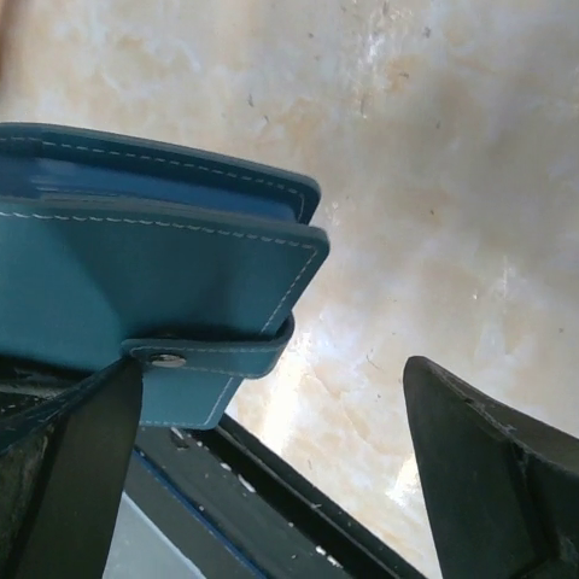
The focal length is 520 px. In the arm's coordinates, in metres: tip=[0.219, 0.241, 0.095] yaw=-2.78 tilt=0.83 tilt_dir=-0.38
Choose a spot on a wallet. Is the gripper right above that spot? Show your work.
Wallet: pixel (134, 247)
Spot straight below the gripper: (272, 364)
Error right in the image ≈ -0.002 m
Error up in the image ≈ 0.042 m
Image right, in the arm's axes = (cos(yaw), sin(yaw)) = (cos(-2.78), sin(-2.78)) = (-0.935, -0.354)
Image up, in the arm's axes = (-sin(yaw), cos(yaw)) = (0.354, -0.935)
Move = error right × image right + error up × image up = -0.002 × (-0.935, -0.354) + 0.042 × (0.354, -0.935) = (0.017, -0.039) m
New position = tip + move = (0.219, 0.241) + (0.017, -0.039) = (0.236, 0.202) m
Length of the move = √(0.017² + (-0.039)²) = 0.043 m
Lined up (within 0.02 m)? 0.043 ≥ 0.02, so no
